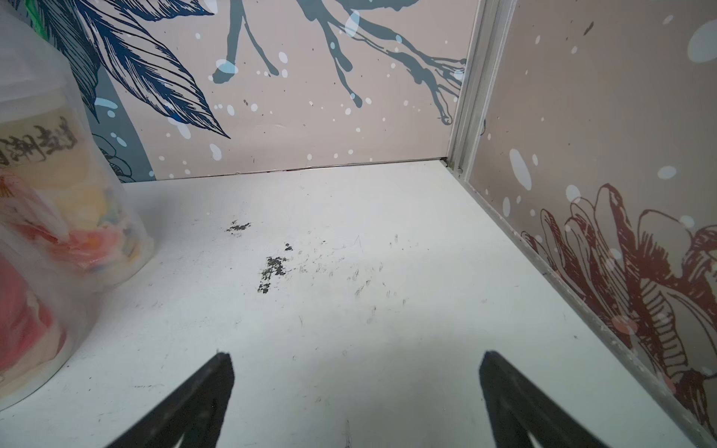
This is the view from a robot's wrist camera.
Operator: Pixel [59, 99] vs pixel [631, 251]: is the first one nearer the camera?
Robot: yes
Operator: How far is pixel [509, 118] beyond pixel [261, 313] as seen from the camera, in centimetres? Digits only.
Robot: 14.4
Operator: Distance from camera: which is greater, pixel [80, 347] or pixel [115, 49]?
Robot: pixel [115, 49]
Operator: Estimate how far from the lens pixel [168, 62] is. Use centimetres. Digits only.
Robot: 37.5
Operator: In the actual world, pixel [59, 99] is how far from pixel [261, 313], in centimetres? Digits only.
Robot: 21.8
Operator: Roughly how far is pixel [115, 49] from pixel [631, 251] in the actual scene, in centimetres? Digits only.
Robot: 66.5
